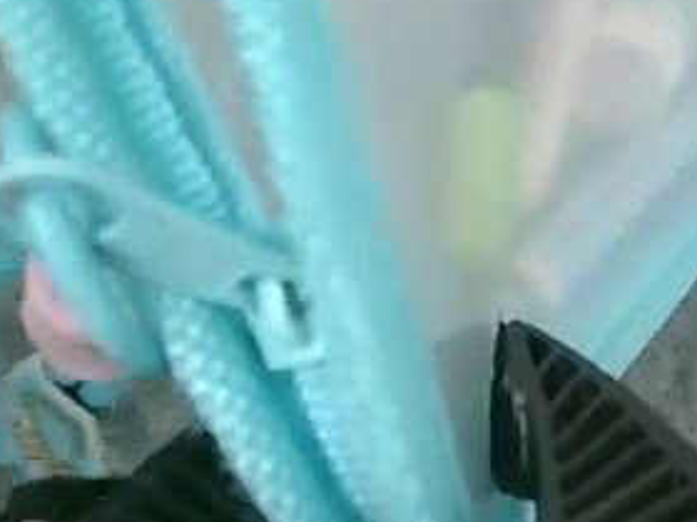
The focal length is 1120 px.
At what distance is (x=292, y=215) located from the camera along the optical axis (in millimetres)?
88

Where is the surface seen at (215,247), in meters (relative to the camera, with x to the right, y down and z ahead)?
(-0.010, -0.001, 0.089)

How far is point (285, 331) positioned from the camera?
9.3cm

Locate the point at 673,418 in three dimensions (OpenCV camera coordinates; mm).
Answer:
(71, 35, 243)

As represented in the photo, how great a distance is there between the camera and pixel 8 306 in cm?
22.8

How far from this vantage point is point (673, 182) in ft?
0.681

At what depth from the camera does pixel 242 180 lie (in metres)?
0.090

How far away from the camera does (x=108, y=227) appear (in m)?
0.087

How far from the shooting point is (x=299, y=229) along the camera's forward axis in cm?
8.8

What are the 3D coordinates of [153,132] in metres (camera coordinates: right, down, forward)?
(-0.015, -0.010, 0.088)

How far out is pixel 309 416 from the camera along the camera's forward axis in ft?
0.317

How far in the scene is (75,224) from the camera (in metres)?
0.086
